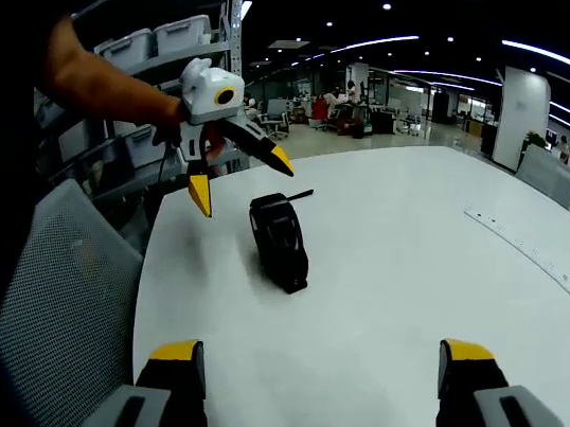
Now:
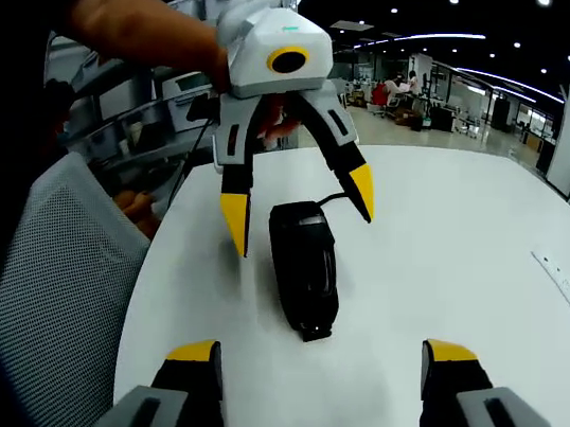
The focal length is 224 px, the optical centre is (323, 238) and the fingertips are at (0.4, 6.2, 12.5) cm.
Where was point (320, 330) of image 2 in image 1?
[298, 282]
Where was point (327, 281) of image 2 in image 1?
[297, 241]
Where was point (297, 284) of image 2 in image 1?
[274, 245]
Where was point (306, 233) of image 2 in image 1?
[276, 209]
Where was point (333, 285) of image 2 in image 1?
[301, 246]
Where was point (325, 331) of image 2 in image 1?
[302, 282]
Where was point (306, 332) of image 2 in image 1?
[288, 286]
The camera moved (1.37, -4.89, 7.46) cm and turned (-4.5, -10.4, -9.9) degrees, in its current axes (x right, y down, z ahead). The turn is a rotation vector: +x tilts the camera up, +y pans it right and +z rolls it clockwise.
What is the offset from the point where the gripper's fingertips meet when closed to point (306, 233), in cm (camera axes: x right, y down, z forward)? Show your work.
Same point in image 1: (276, 209)
Lens distortion: small
With the camera's turn undone = (276, 209) rotated by (4.5, 10.4, 9.9) degrees = (324, 187)
Parallax in y = 187 - 233 = -46 px
Pixels from centre = 187 - 238 = -51 px
Depth = (focal length * move down - pixels from centre * move ahead) / parallax = (224 * (-4.89) - (-51) * 7.46) / (-46) = (-1095.36 - (-380.46)) / (-46) = -714.9 / (-46) = 15.5 cm
Right of the camera = (x - centre x) * depth / focal length = (306 - 323) * 15.5 / 224 = -1.2 cm
Down from the camera = (y - centre y) * depth / focal length = (233 - 238) * 15.5 / 224 = -0.3 cm
Offset = (right, down, depth) - fingertips = (-1.2, -0.3, 15.5) - (0.4, 6.2, 12.5) = (-1.6, -6.5, 3.0) cm
Is that point where the fingertips would close? no
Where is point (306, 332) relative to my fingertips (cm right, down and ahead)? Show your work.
Same point in image 1: (288, 286)
Lens distortion: too large to triangulate
Depth ≈ 16.4 cm
Right of the camera ≈ -1.3 cm
Down from the camera ≈ 7.3 cm
Offset = (right, down, depth) - fingertips = (-1.3, 7.3, 16.4) - (0.4, 6.2, 12.5) = (-1.7, 1.1, 3.9) cm
Is that point where the fingertips would close? no
